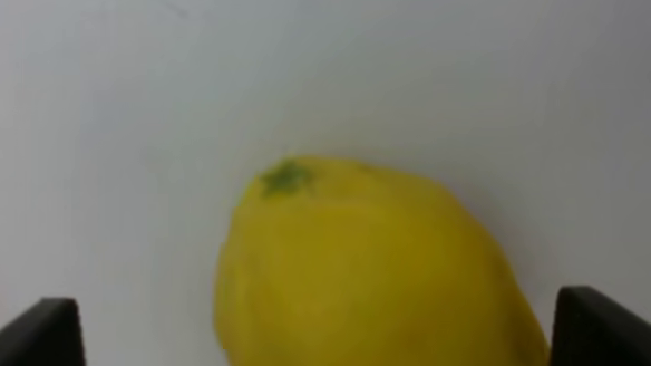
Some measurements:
Gripper needs to face the lemon. What's the shift across and up/down (m)?
0.009 right, then 0.003 up
How far is the lemon from where the picture was taken (m)? Number only.
0.122
